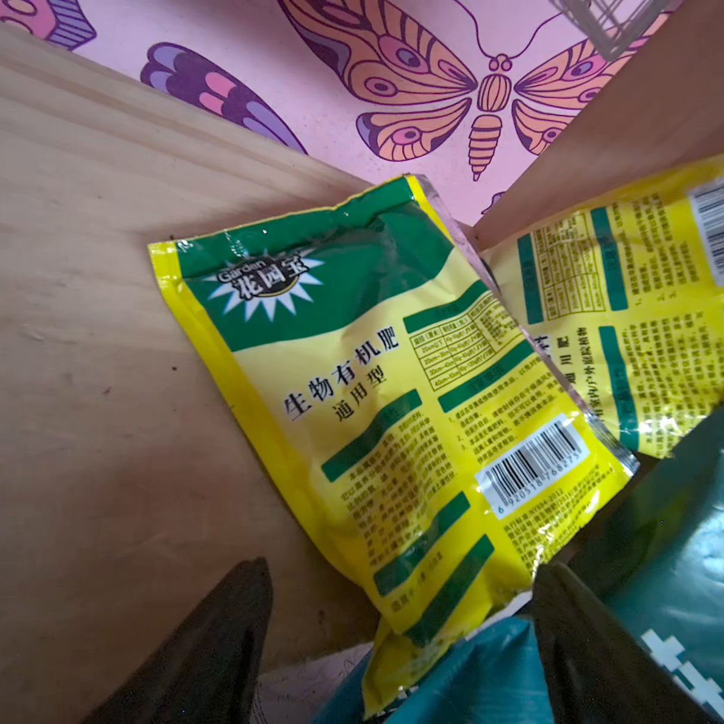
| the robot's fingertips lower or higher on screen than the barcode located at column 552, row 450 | lower |
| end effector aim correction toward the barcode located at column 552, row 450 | 0.048 m right; 0.004 m up |
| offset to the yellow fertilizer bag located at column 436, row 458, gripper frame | 0.009 m right; 0.010 m up; 0.030 m forward |
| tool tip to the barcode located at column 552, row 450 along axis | 0.040 m |
